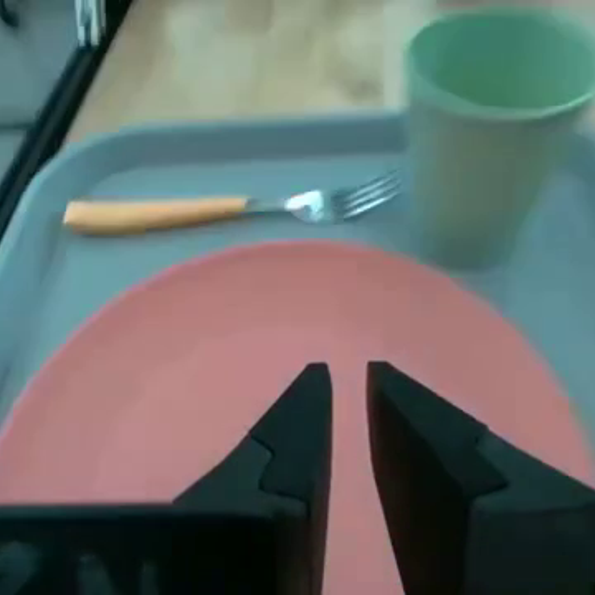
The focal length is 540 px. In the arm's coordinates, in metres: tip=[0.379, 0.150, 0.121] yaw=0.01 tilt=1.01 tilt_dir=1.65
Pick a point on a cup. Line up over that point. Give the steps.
Cup: pixel (508, 65)
Going straight down, the gripper lands at: (363, 536)
Offset right in the image ≈ 0.079 m
Offset up in the image ≈ 0.181 m
Image right, in the arm's axes = (cos(yaw), sin(yaw)) = (cos(0.01), sin(0.01)) = (1.000, 0.010)
Image up, in the arm's axes = (-sin(yaw), cos(yaw)) = (-0.010, 1.000)
Move = offset right * image right + offset up * image up = 0.079 * (1.000, 0.010) + 0.181 * (-0.010, 1.000) = (0.077, 0.182) m
New position = tip + move = (0.379, 0.150) + (0.077, 0.182) = (0.456, 0.332) m
Distance to move = sqrt(0.077^2 + 0.182^2) = 0.198 m
Lined up to begin with (within 0.02 m)? 0.198 >= 0.02, so no
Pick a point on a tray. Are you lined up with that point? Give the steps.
Tray: pixel (592, 288)
Going straight down, the gripper lands at: (363, 536)
Offset right in the image ≈ 0.125 m
Offset up in the image ≈ 0.119 m
Image right, in the arm's axes = (cos(yaw), sin(yaw)) = (cos(0.01), sin(0.01)) = (1.000, 0.010)
Image up, in the arm's axes = (-sin(yaw), cos(yaw)) = (-0.010, 1.000)
Move = offset right * image right + offset up * image up = 0.125 * (1.000, 0.010) + 0.119 * (-0.010, 1.000) = (0.124, 0.120) m
New position = tip + move = (0.379, 0.150) + (0.124, 0.120) = (0.503, 0.270) m
Distance to move = sqrt(0.124^2 + 0.120^2) = 0.173 m
Lined up (within 0.02 m)? 0.173 >= 0.02, so no
